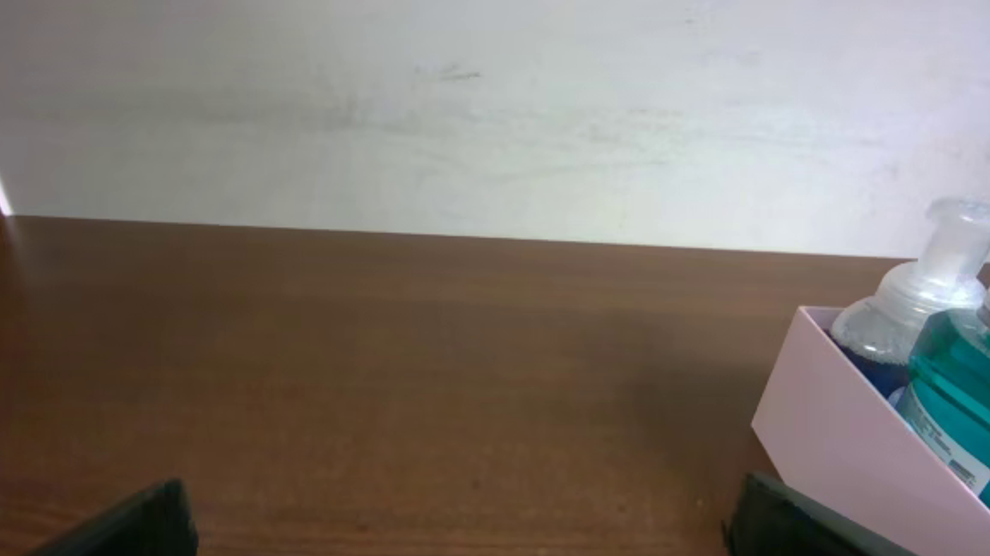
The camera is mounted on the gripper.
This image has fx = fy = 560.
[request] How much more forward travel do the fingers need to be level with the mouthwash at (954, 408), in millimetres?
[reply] 107
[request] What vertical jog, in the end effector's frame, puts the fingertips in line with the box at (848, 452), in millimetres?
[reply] down 111
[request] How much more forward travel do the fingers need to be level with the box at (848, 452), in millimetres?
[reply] 142
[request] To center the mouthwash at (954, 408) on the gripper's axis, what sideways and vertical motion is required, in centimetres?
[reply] right 19 and down 6
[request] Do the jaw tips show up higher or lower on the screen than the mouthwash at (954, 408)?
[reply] lower
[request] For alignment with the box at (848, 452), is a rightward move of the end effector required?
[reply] yes
